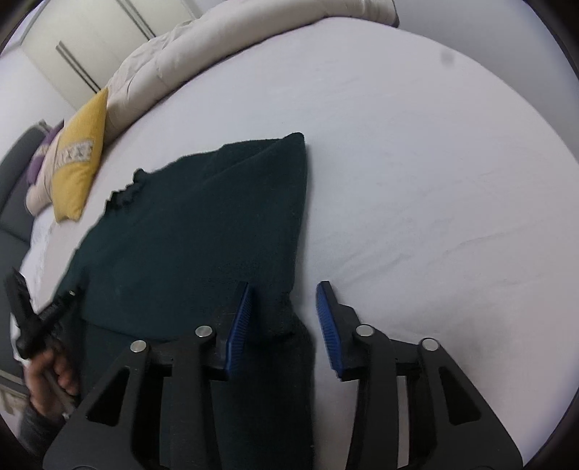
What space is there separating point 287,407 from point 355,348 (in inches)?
2.41

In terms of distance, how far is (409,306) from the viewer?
0.091 metres

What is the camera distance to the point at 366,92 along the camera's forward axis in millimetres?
160

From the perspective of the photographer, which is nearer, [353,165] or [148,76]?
[353,165]

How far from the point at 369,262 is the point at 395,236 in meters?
0.020

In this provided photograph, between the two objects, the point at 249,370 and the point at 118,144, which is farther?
the point at 118,144

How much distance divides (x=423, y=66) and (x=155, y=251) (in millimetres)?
322

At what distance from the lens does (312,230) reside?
13.0cm

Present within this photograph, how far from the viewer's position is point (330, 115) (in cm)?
16.5

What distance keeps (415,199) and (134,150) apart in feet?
1.607

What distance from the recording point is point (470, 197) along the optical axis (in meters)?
0.092

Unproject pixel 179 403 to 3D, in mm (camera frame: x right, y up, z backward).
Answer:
(-28, -46, -42)

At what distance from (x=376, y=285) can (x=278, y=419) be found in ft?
0.297

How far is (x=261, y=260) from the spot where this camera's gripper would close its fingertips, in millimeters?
25

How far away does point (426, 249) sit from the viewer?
9.7 centimetres

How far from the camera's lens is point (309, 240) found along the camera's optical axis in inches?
5.06

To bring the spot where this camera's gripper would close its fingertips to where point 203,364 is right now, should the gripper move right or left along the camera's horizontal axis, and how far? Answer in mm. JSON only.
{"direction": "left", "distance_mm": 27}

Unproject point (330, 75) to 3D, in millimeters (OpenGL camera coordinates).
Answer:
(52, 171, -196)

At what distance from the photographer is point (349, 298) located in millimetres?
107

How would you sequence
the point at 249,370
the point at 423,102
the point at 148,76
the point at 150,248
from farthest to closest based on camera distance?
the point at 148,76, the point at 150,248, the point at 423,102, the point at 249,370

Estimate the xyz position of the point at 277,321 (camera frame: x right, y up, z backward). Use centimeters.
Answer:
(-0.3, -4.8, -11.5)

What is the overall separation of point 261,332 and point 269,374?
24mm

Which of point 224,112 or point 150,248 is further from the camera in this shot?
point 224,112

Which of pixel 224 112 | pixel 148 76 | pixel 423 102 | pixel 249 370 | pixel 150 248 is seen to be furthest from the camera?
pixel 148 76

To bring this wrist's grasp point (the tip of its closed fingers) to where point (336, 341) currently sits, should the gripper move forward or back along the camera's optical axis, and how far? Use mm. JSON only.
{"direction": "back", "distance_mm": 55}

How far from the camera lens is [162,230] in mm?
190

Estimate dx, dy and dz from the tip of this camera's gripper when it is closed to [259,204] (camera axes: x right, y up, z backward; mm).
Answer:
(-18, 55, -23)
